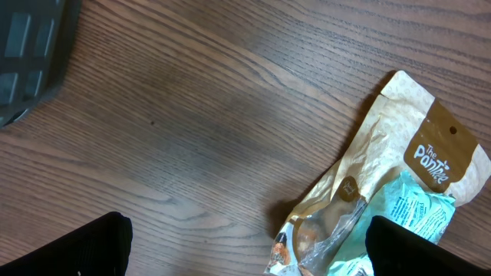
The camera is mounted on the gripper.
Q1. Give the horizontal offset in the image from the fingertips to the kraft pouch near (383, 153).
A1. Right: 4.5 in

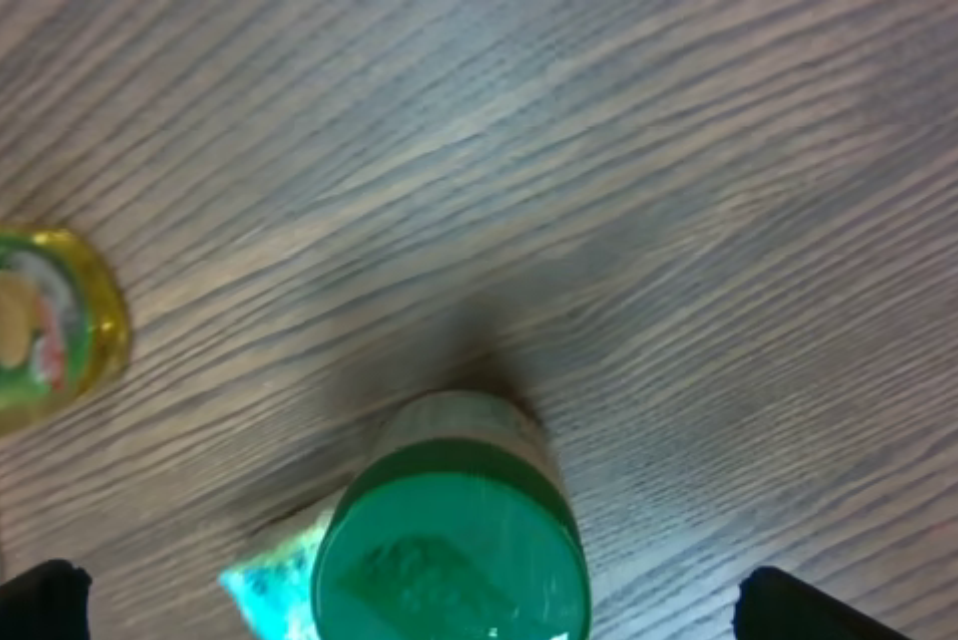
Q2. Give the horizontal offset in the image from the fingertips to the jar.
A2. Right: 0.2 in

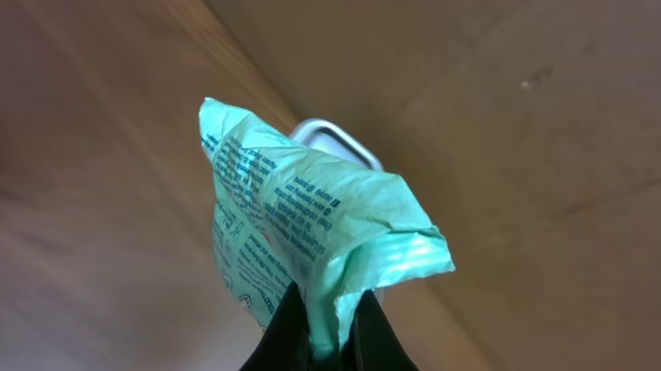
Q3. Give the horizontal offset in the image from the fingertips to the packet near (306, 233).
A3. Left: 0.3 in

